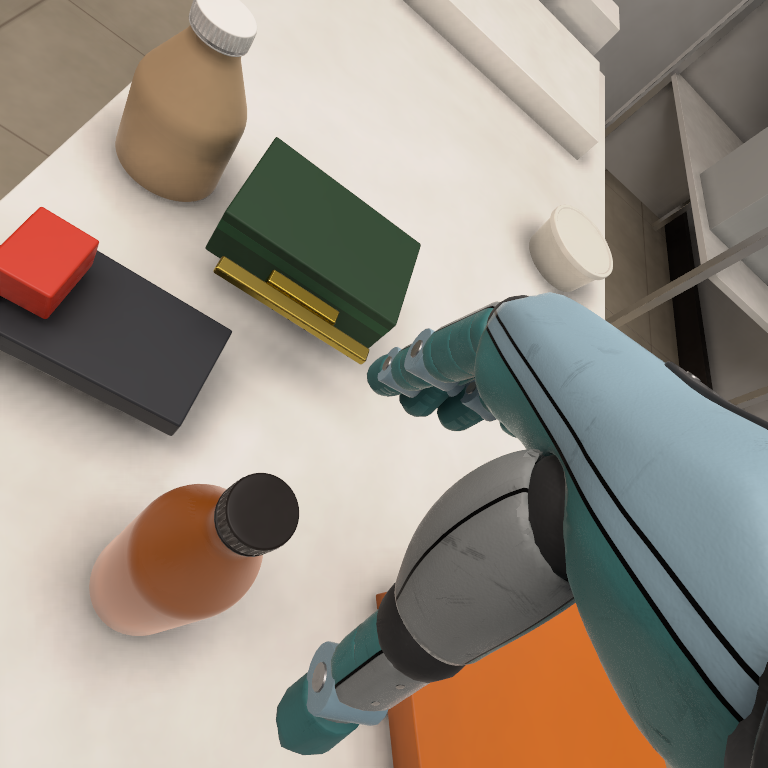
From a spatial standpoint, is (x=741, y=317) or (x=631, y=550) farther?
(x=741, y=317)

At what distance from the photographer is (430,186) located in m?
0.756

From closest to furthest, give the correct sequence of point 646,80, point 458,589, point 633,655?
point 633,655 → point 458,589 → point 646,80

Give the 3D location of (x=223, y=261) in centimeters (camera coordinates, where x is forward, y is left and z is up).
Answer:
(39.8, 11.3, 8.7)

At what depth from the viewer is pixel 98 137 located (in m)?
0.494

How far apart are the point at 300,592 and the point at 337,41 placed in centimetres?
71.6

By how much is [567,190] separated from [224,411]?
79.4 centimetres

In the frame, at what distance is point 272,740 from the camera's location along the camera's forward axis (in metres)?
0.378

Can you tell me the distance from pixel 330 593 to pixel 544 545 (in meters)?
0.382

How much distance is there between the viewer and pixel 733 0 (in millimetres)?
2647

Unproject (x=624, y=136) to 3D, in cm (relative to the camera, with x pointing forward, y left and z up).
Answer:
(292.0, -124.7, 128.4)

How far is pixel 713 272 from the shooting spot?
1.763 metres

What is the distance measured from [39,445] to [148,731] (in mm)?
192

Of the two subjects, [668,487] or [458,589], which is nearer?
[668,487]

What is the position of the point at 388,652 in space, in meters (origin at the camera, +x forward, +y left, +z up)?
(0.119, -0.001, -0.057)

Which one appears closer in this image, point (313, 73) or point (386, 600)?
point (386, 600)

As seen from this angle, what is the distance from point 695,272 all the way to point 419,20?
128.9 centimetres

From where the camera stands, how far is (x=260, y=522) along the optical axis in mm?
225

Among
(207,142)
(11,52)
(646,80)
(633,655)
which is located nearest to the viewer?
(633,655)

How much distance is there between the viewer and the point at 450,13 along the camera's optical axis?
93.4 cm

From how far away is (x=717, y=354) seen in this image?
8.535ft

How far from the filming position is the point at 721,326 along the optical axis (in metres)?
2.667

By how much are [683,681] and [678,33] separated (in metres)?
3.557
